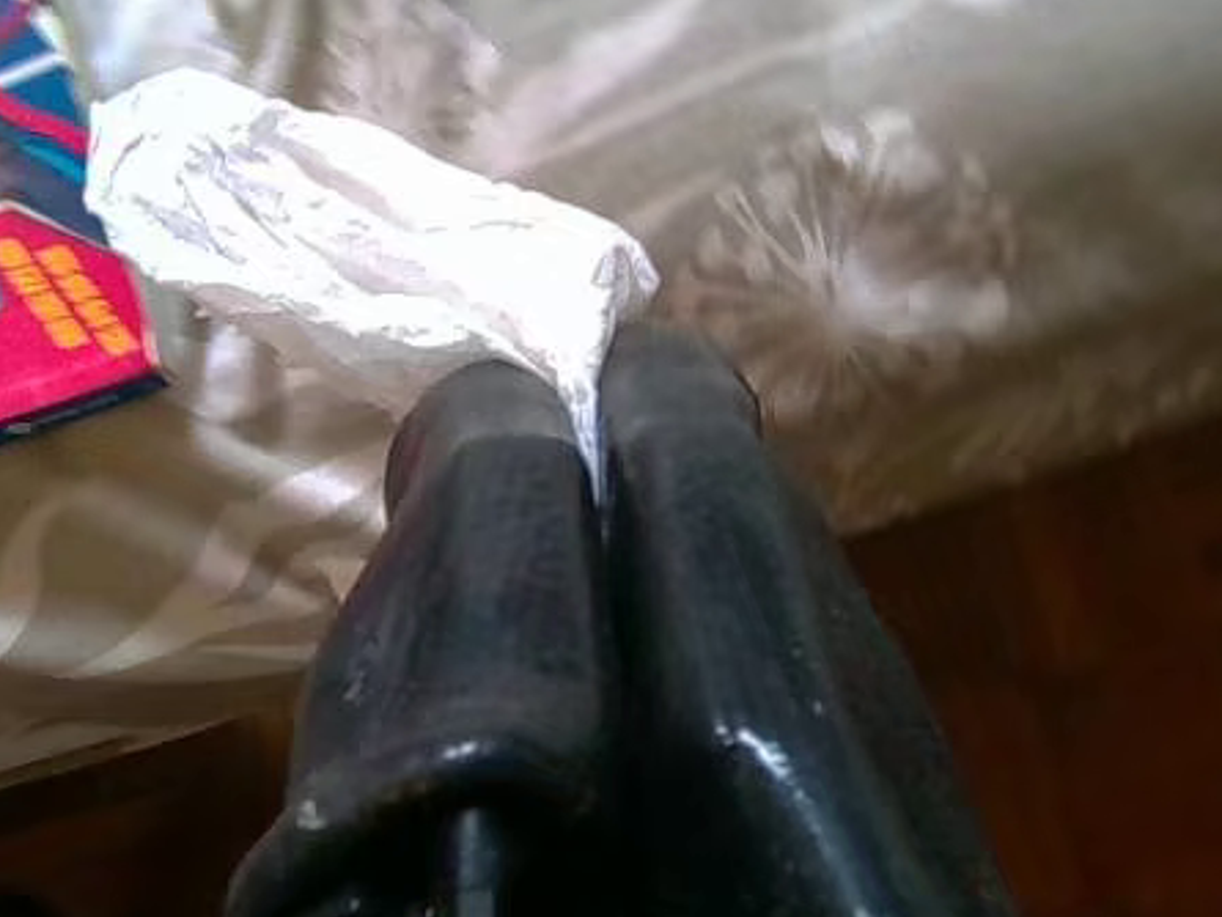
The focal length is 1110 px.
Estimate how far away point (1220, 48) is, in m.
0.267
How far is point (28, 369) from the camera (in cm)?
23.8
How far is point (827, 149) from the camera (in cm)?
26.5
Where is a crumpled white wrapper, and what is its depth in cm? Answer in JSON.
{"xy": [352, 256], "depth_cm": 10.4}
